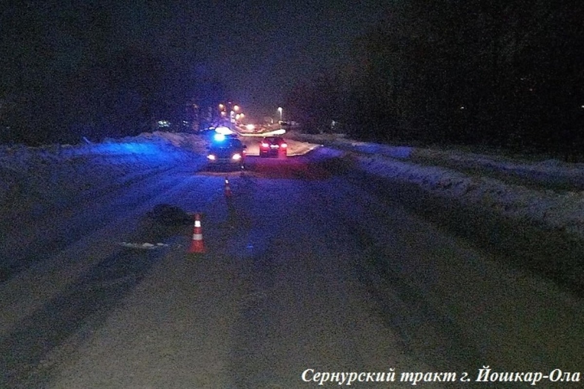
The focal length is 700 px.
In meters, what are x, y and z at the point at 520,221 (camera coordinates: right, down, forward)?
(4.89, 0.57, 14.94)

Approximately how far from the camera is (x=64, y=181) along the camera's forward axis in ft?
76.3

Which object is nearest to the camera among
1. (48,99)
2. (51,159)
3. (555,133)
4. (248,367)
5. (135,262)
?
(248,367)

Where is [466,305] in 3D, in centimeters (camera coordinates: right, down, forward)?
(217, 138, 869)

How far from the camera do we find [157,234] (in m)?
14.4

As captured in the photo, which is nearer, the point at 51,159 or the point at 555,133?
the point at 51,159

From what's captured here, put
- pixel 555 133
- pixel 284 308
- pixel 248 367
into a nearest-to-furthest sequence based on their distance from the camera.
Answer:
pixel 248 367 → pixel 284 308 → pixel 555 133

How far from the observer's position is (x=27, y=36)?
38.7m

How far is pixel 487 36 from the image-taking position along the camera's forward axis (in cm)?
3612

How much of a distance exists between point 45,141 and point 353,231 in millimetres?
33595

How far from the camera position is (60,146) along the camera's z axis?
113 feet

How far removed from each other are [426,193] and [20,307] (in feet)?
54.3

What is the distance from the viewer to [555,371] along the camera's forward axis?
20.7ft

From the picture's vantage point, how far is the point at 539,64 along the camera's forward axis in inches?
1320

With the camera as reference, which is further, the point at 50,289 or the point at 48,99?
the point at 48,99

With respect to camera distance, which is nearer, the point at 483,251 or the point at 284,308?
the point at 284,308

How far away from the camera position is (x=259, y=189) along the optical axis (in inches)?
979

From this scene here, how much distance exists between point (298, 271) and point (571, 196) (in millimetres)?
6876

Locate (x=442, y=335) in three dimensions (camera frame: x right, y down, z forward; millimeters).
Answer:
(1606, 1502, 7453)

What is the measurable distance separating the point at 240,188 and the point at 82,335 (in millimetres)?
17903

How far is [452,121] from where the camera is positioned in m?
47.5

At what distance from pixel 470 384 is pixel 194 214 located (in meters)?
11.9

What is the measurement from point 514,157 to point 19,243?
91.4 feet
